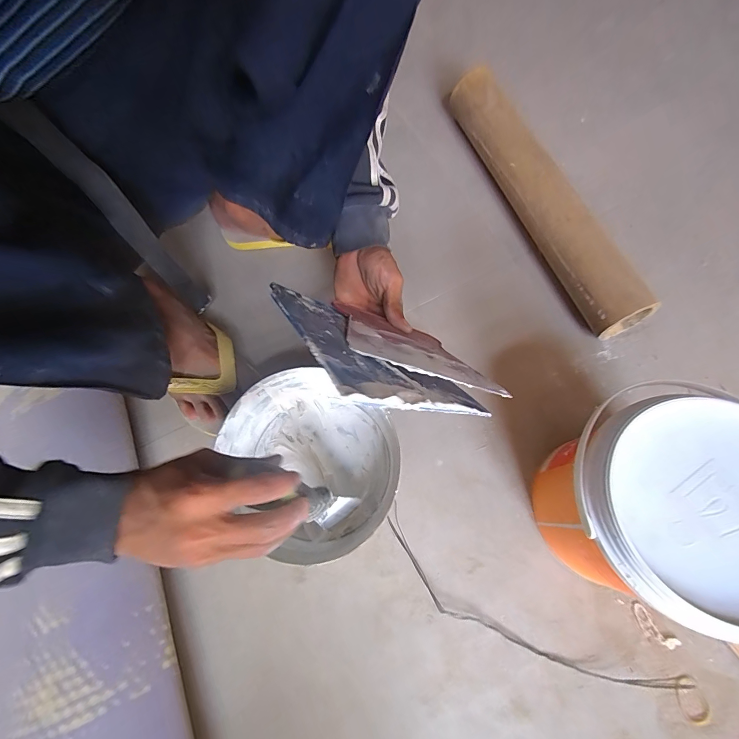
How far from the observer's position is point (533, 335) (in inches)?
18.28

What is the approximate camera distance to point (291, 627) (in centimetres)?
38.4

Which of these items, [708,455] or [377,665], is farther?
[377,665]

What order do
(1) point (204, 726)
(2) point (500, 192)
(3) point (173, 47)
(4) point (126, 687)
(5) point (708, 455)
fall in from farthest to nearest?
1. (2) point (500, 192)
2. (1) point (204, 726)
3. (4) point (126, 687)
4. (5) point (708, 455)
5. (3) point (173, 47)

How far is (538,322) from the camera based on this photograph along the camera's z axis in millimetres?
471

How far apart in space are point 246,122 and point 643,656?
22.96 inches

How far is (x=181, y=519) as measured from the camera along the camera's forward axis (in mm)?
227

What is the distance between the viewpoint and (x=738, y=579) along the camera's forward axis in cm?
23.2

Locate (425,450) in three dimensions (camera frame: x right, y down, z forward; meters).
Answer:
(0.065, 0.095, 0.428)

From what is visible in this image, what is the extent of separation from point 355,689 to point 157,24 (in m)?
0.550

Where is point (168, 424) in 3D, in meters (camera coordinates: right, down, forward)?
(-0.245, 0.067, 0.449)

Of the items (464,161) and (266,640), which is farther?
(464,161)

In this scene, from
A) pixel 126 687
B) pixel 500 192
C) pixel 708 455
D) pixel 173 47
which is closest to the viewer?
pixel 173 47

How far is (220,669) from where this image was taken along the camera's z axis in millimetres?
373

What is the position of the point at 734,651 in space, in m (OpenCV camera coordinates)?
(0.353, 0.273, 0.355)

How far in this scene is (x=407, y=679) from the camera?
363mm

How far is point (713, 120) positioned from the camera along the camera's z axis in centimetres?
59.8

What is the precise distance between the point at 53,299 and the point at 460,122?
58.1 cm

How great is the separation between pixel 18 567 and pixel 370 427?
1.015ft

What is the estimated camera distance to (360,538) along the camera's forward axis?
0.381 meters

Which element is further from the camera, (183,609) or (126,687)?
(183,609)

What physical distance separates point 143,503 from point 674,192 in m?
0.745

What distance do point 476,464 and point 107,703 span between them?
1.301ft
